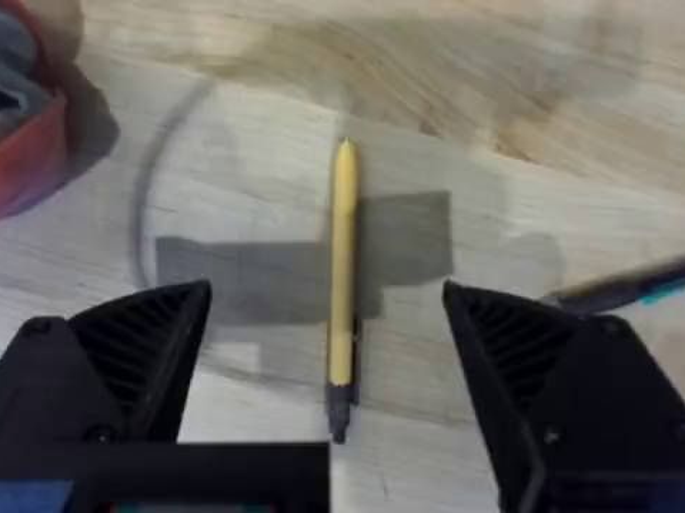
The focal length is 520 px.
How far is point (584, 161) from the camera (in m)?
0.231
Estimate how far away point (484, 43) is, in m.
0.218
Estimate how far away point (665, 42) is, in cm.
21.9
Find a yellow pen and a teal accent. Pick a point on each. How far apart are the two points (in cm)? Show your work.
Yellow pen: pixel (341, 271), depth ≈ 23.5 cm
Teal accent: pixel (657, 298), depth ≈ 24.2 cm
Offset across the image ≈ 14.7 cm
Depth offset = 24.2 - 23.5 = 0.7 cm
Straight-line distance = √(offset across the image² + depth offset²) = √(14.7² + 0.7²) = 14.7 cm
